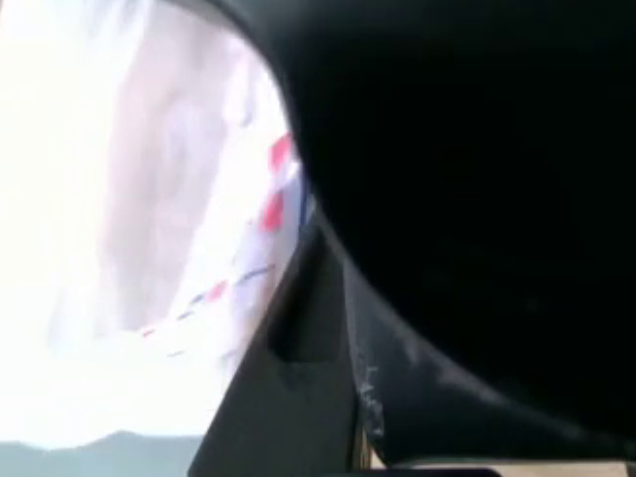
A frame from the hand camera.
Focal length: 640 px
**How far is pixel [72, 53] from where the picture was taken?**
39.6 cm.

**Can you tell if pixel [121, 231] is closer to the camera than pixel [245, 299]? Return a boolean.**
False

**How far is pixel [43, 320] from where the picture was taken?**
41.5 cm.

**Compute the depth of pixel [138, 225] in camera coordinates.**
45.6 cm.

